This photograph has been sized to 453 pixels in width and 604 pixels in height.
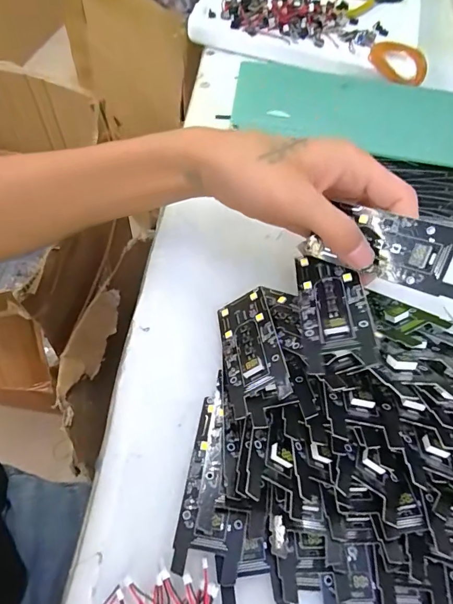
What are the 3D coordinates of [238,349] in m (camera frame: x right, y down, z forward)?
(0.008, 0.031, 0.265)

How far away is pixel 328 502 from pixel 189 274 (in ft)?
0.604

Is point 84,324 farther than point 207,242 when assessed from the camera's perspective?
Yes

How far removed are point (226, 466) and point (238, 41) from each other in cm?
43.1

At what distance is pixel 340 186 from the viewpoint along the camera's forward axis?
246mm

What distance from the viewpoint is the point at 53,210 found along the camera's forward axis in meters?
0.286

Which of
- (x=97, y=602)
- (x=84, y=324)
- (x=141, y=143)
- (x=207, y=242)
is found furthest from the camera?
(x=84, y=324)

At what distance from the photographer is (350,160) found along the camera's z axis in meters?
0.238

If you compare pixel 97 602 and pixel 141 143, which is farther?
pixel 141 143

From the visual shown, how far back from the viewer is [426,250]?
22.6 centimetres

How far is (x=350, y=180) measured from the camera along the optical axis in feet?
0.795

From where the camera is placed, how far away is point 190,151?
25.7cm

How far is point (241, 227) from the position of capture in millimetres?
349

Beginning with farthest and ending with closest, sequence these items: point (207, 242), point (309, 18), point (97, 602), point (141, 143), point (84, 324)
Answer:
point (84, 324) → point (309, 18) → point (207, 242) → point (141, 143) → point (97, 602)

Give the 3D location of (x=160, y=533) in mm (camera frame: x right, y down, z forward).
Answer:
(-38, 133, 234)

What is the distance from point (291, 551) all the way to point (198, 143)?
0.242 metres

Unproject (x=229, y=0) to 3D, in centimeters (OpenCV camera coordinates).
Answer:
(0.3, -34.8, 47.2)

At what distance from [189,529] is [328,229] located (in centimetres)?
18.7

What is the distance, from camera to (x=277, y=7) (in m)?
0.446

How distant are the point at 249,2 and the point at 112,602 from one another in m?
0.550

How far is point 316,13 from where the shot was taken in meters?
0.459

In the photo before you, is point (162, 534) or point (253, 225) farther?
point (253, 225)

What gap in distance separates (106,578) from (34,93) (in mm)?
787
